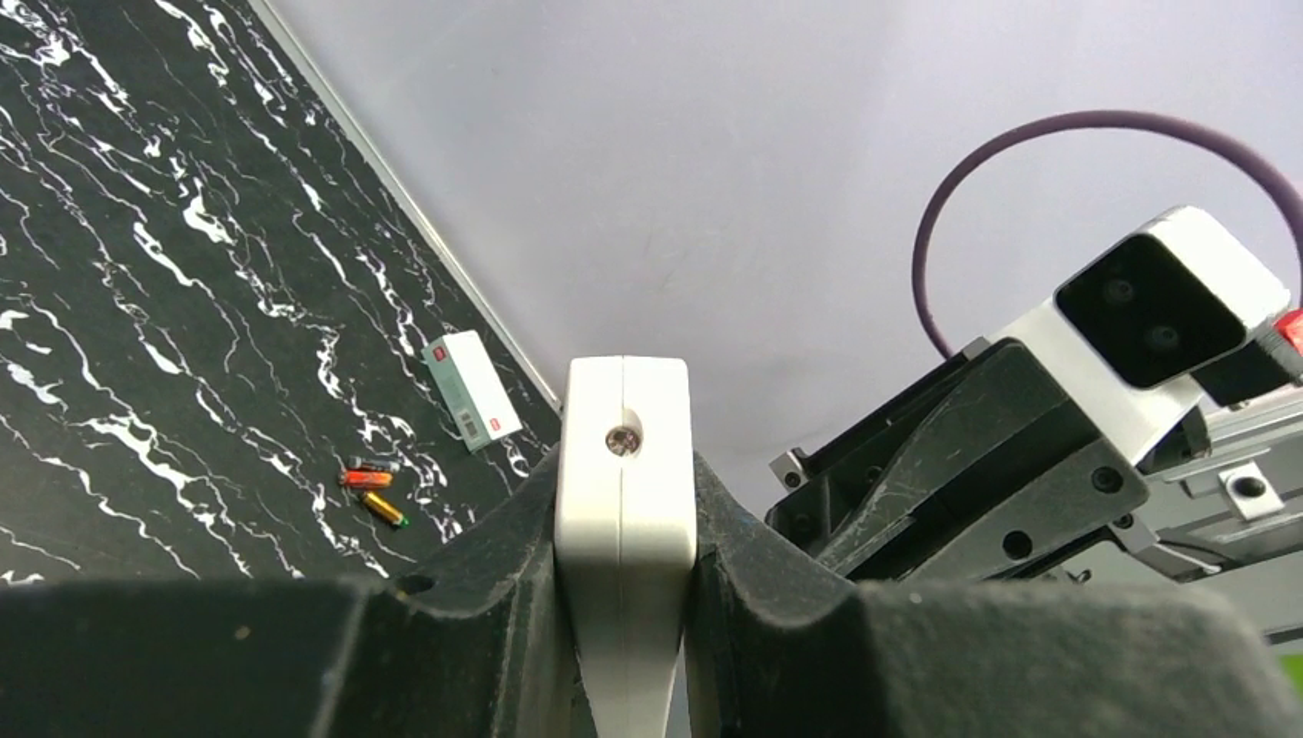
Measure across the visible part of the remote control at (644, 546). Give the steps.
True size ≈ 1.9 cm
Endpoints: (553, 546), (695, 546)
Size in pixels = 695 - 553 = 142 px
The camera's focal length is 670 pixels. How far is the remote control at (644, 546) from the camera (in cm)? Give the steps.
Depth = focal length * true size / size in pixels = 670 * 1.9 / 142 = 9.0 cm
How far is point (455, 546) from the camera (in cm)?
8.9
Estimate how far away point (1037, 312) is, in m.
0.22
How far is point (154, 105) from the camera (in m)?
0.51
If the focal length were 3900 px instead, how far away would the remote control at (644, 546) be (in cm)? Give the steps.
Depth = focal length * true size / size in pixels = 3900 * 1.9 / 142 = 52.2 cm
